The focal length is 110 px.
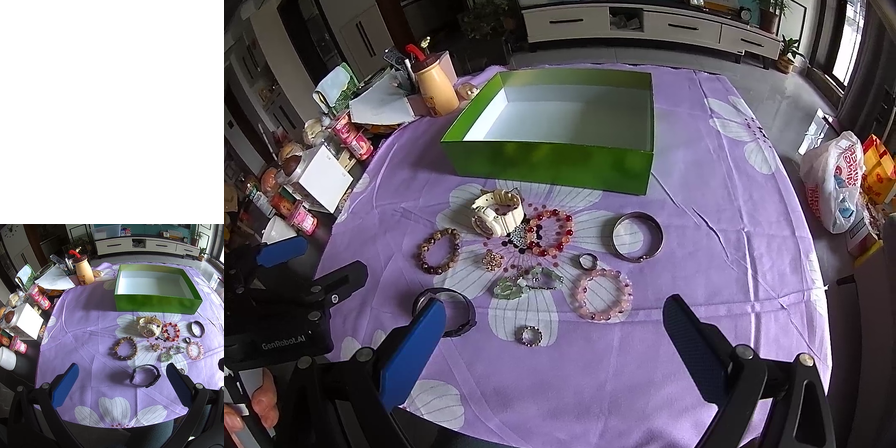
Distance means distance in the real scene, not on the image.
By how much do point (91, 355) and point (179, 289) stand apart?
419mm

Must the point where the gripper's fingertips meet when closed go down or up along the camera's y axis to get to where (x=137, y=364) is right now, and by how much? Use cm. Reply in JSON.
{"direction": "down", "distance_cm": 4.0}

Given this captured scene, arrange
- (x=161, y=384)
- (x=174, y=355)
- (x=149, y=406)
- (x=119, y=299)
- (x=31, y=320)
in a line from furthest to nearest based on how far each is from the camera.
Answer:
1. (x=31, y=320)
2. (x=119, y=299)
3. (x=174, y=355)
4. (x=161, y=384)
5. (x=149, y=406)

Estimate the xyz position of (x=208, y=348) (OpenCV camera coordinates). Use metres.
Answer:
(0.294, 0.042, 0.224)

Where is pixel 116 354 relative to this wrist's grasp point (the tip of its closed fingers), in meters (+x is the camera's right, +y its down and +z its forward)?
(-0.001, 0.016, 0.137)

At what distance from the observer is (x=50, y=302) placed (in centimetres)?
44.1

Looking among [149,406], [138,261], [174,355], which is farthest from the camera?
[138,261]

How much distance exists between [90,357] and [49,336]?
0.186 meters

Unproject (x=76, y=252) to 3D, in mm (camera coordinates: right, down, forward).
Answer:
(-169, -371, 346)

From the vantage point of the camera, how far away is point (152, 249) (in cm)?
127.9

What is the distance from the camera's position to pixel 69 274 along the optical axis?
1.320 ft

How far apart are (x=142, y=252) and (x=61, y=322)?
190.8 cm

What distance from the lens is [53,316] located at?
1.256ft

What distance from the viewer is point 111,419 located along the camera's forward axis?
0.642ft

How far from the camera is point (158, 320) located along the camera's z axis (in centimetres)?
27.5

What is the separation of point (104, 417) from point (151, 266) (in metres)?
0.534

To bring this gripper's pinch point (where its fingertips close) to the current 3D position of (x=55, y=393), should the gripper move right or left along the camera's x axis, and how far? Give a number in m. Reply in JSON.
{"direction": "left", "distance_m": 0.057}

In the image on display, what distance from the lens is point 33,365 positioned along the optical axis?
30.2 centimetres

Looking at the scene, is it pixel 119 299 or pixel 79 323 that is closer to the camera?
pixel 119 299

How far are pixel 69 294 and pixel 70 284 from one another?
0.162 ft

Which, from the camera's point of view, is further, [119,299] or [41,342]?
[41,342]

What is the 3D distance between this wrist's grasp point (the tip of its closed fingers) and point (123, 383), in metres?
0.135

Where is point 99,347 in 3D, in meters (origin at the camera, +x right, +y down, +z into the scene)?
(-0.035, 0.031, 0.290)

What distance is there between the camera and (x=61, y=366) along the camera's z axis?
281 millimetres

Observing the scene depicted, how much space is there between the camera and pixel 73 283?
1.340 feet

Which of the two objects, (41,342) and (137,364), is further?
(41,342)

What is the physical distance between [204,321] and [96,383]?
0.405 meters
